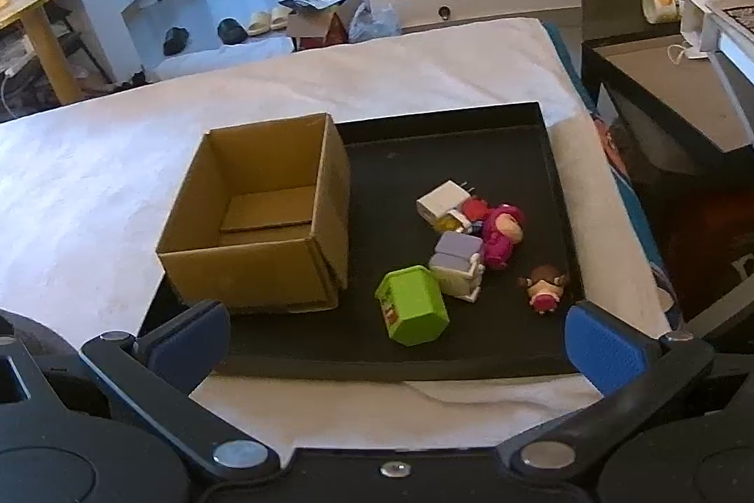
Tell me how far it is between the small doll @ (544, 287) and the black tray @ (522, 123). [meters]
approximately 0.264 m
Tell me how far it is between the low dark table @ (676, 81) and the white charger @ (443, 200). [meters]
approximately 0.434 m
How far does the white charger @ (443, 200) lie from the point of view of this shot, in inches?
approximately 21.1 in
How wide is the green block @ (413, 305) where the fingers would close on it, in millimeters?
approximately 52 mm
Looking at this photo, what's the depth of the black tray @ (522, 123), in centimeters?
approximately 62.9 cm
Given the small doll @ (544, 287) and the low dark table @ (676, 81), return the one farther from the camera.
the low dark table
